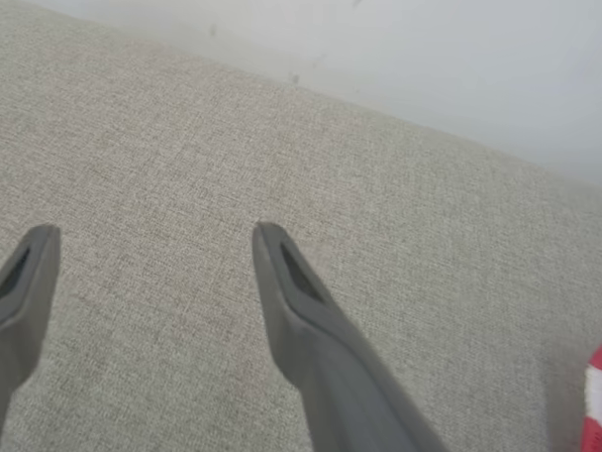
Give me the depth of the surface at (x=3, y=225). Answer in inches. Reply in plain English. Looking through the camera, the surface at (x=3, y=225) is about 6.7in away.
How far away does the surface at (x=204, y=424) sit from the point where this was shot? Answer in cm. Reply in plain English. From the viewpoint of this photo, the surface at (x=204, y=424) is 15.5cm away.
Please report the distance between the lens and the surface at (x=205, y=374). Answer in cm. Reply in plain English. From the lens, the surface at (x=205, y=374) is about 16.4cm away.
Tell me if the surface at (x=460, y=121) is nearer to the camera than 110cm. yes
